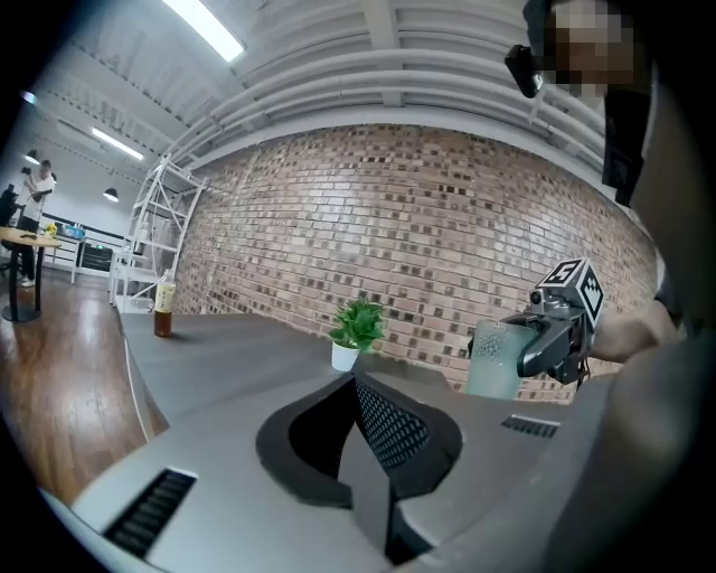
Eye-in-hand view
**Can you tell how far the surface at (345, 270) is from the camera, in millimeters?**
about 939mm

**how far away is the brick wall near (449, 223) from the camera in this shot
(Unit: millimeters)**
about 832mm

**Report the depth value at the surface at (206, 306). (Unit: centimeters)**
about 120.9cm

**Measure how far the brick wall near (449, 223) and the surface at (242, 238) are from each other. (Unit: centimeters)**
about 145.9cm

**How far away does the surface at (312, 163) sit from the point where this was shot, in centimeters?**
about 109.2cm

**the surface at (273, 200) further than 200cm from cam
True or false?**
false

